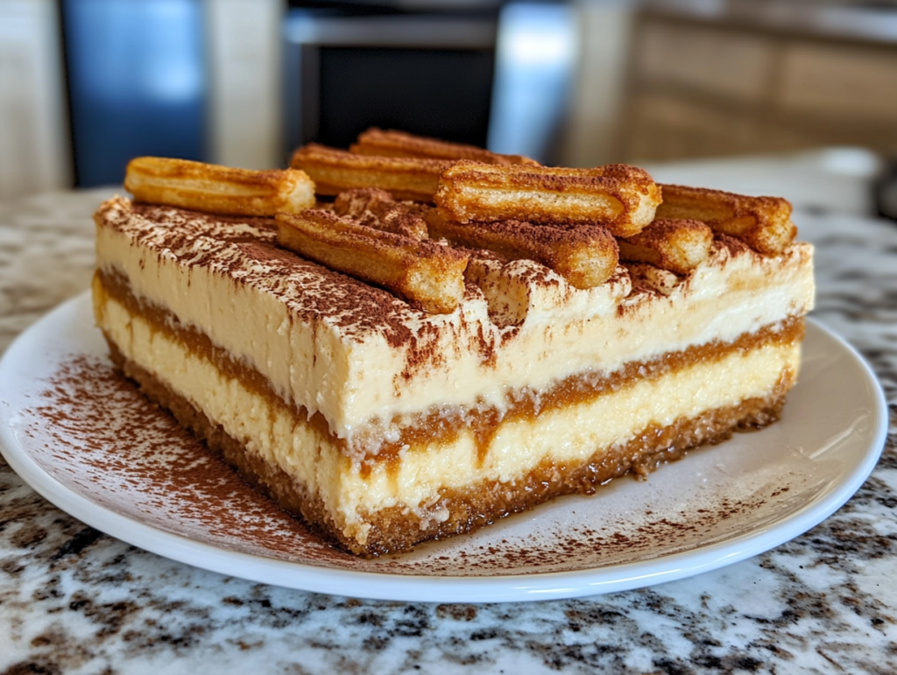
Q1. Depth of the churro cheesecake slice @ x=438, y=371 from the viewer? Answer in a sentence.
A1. Measured from the camera, the churro cheesecake slice @ x=438, y=371 is 26.6 cm away.

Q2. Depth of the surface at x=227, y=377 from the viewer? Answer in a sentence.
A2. Measured from the camera, the surface at x=227, y=377 is 29.6 cm away.

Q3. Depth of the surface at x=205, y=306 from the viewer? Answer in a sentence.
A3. Measured from the camera, the surface at x=205, y=306 is 29.6 cm away.

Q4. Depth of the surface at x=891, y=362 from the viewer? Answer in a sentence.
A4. Measured from the camera, the surface at x=891, y=362 is 37.8 cm away.

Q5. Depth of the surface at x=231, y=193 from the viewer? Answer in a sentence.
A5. Measured from the camera, the surface at x=231, y=193 is 32.0 cm away.

